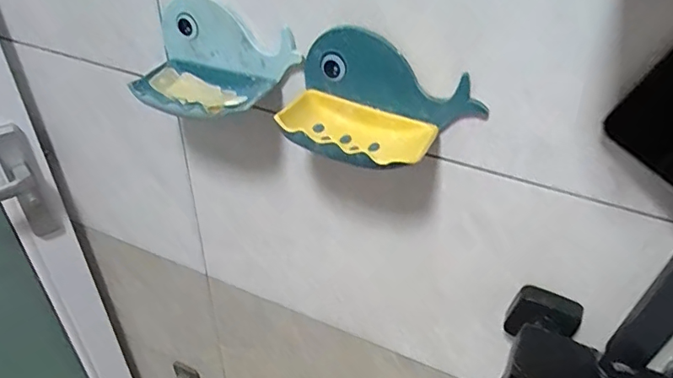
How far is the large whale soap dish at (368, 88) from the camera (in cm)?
41.0
